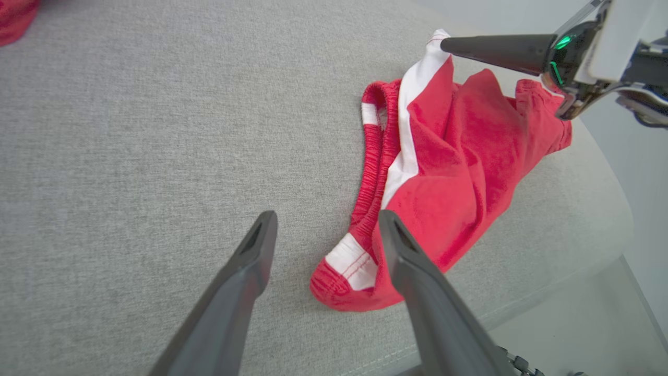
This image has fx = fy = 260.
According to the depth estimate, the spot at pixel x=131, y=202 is 0.135 m from the camera.
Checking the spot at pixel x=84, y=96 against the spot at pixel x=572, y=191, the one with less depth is the spot at pixel x=84, y=96.
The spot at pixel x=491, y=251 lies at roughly 0.237 m from the camera.
